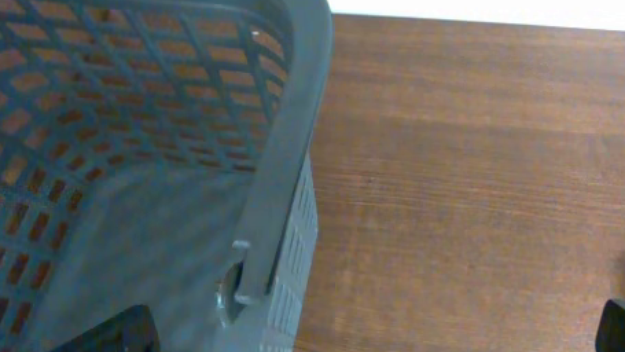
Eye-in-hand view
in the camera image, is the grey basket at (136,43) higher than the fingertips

yes

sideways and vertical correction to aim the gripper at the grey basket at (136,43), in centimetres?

left 16.6 centimeters, then up 1.7 centimeters

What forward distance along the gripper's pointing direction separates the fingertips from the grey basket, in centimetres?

23.9 centimeters

